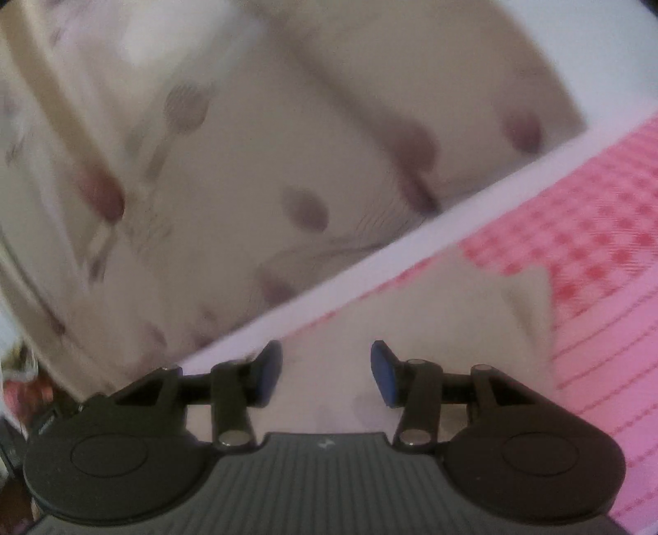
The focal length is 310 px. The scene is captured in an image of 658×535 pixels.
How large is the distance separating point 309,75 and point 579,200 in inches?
12.91

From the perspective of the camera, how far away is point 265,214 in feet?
1.428

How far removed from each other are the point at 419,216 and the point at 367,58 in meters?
0.213

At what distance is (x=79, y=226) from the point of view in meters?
0.513

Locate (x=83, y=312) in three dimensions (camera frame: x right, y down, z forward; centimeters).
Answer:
(-63.3, 8.6, 59.8)

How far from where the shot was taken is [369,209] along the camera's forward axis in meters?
0.402

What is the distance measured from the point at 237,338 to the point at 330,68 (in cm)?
46.3

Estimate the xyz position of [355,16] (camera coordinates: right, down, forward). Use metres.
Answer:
(0.027, -0.287, 0.245)

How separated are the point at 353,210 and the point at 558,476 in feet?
1.289

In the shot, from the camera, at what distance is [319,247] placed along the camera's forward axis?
448mm

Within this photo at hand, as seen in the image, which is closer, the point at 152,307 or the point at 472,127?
the point at 472,127

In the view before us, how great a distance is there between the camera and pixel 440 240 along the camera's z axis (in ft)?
1.089

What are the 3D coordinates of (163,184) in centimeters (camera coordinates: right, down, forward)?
(-27.0, -15.4, 42.9)

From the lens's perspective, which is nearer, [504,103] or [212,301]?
[504,103]

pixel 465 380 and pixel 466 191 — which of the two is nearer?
pixel 465 380

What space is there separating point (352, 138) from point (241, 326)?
0.387 m

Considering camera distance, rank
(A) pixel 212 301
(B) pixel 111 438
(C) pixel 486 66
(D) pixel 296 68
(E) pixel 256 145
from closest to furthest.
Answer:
(B) pixel 111 438, (C) pixel 486 66, (D) pixel 296 68, (E) pixel 256 145, (A) pixel 212 301

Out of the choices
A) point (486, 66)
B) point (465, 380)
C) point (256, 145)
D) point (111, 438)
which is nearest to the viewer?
point (111, 438)

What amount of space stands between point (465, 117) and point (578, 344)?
0.905 feet

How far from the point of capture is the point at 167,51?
308mm

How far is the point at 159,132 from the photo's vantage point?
0.381 m

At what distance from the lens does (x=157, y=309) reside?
23.44 inches

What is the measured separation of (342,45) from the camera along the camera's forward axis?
259 mm
